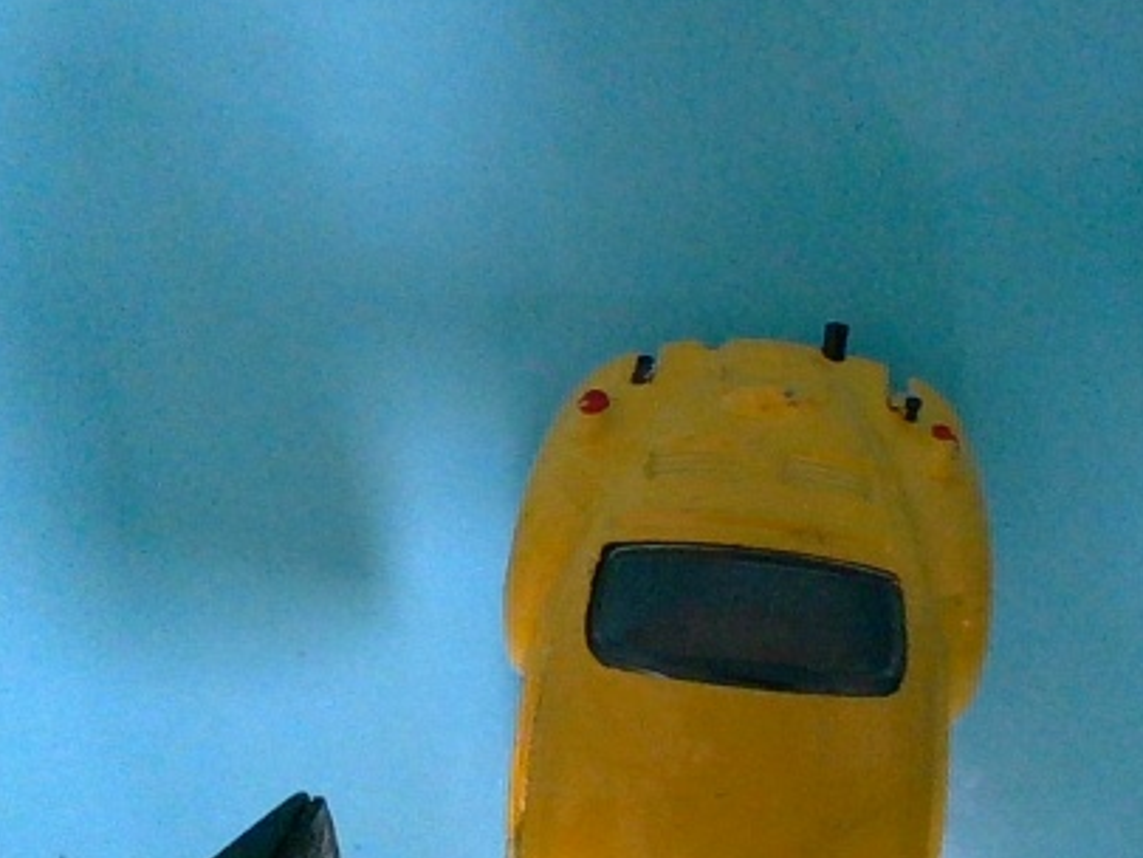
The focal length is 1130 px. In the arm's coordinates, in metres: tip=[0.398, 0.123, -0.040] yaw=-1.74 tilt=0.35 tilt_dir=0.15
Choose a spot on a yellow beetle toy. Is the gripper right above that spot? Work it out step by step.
Yellow beetle toy: at (729, 802)
Going straight down, the gripper lands at: (769, 803)
Gap right in the image ≈ -0.003 m
Gap up in the image ≈ 0.008 m
Image right, in the arm's axes = (cos(yaw), sin(yaw)) = (cos(-1.74), sin(-1.74)) = (-0.168, -0.986)
Image up, in the arm's axes = (-sin(yaw), cos(yaw)) = (0.986, -0.168)
Move = gap right × image right + gap up × image up = -0.003 × (-0.168, -0.986) + 0.008 × (0.986, -0.168) = (0.008, 0.002) m
New position = tip + move = (0.398, 0.123) + (0.008, 0.002) = (0.406, 0.125) m
Distance to move = √(0.008² + 0.002²) = 0.008 m
Lined up (within 0.02 m)? 0.008 < 0.02, so yes
